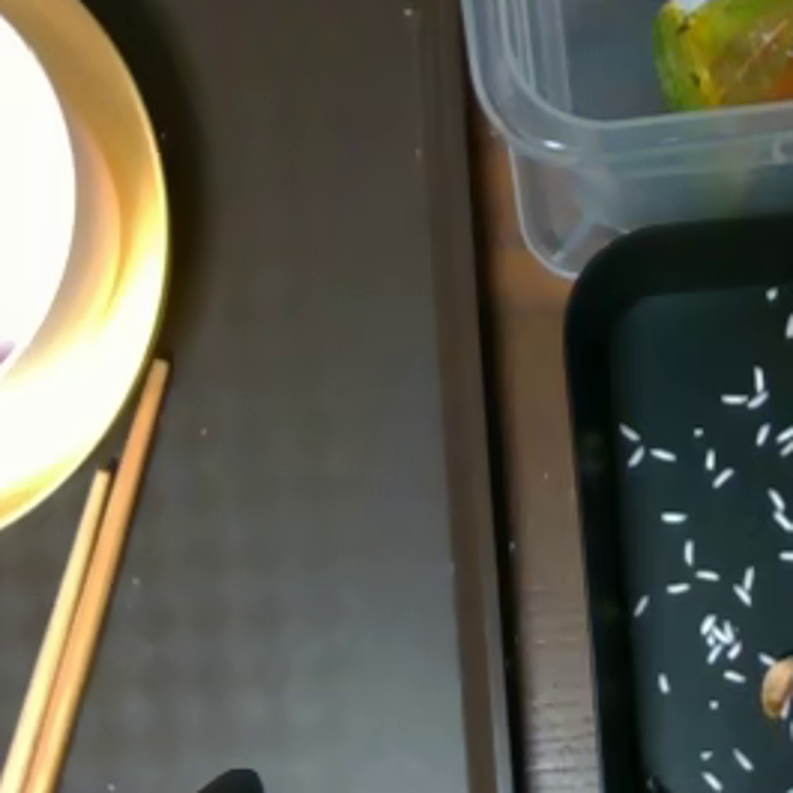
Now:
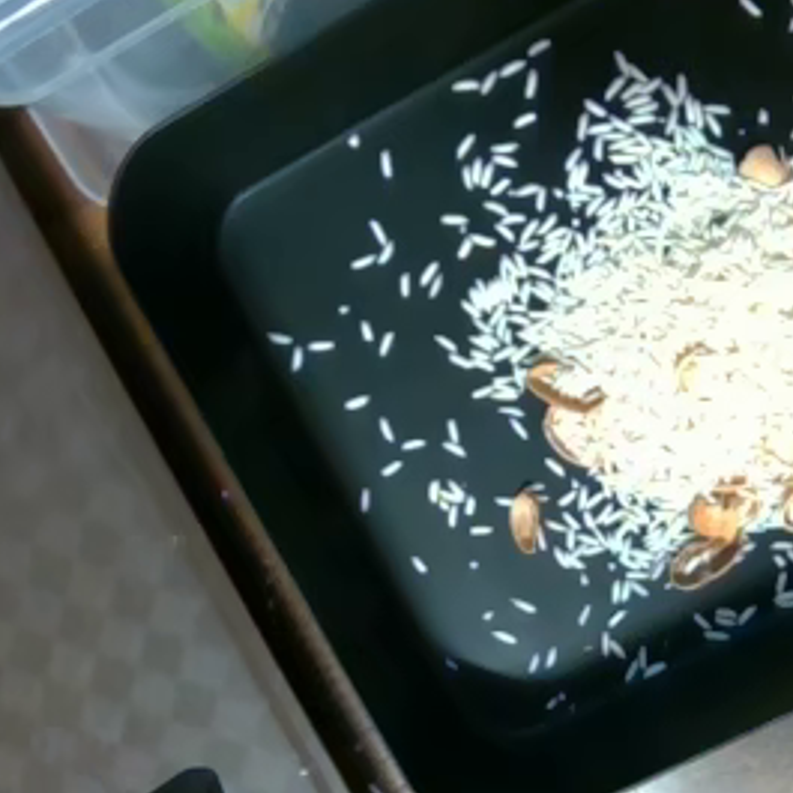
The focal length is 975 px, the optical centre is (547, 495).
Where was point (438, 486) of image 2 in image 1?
[713, 621]
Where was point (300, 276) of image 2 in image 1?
[673, 388]
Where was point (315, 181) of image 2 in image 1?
[724, 313]
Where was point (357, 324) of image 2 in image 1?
[704, 450]
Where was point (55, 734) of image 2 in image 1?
[253, 696]
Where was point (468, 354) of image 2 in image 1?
[792, 517]
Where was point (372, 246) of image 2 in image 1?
[748, 389]
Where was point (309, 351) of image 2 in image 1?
[650, 455]
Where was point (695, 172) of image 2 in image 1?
out of view
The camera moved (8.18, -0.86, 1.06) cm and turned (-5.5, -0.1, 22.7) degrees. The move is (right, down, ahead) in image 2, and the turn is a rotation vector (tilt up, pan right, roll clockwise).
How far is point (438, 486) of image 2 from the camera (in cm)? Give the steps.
Same point in image 1: (713, 621)
Lens distortion: small
Corrected for the turn = (713, 621) rotated by (5.5, 0.1, -22.7) degrees = (731, 456)
Parallax in x = 731 - 438 = 293 px
Pixels from centre = 731 - 547 = 184 px
Depth = (focal length · move right - pixels from centre · move ahead) / parallax = (975 · 8.18 - 184 · 1.06) / 293 = (7975.5 - 195.04) / 293 = 7780.46 / 293 = 26.6 cm
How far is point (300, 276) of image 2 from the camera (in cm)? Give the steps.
Same point in image 1: (673, 388)
Lens distortion: small
Corrected for the turn = (673, 388) rotated by (5.5, 0.1, -22.7) degrees = (606, 253)
Parallax in x = 606 - 300 = 306 px
Pixels from centre = 606 - 547 = 59 px
Depth = (focal length · move right - pixels from centre · move ahead) / parallax = (975 · 8.18 - 59 · 1.06) / 306 = (7975.5 - 62.54) / 306 = 7912.96 / 306 = 25.9 cm
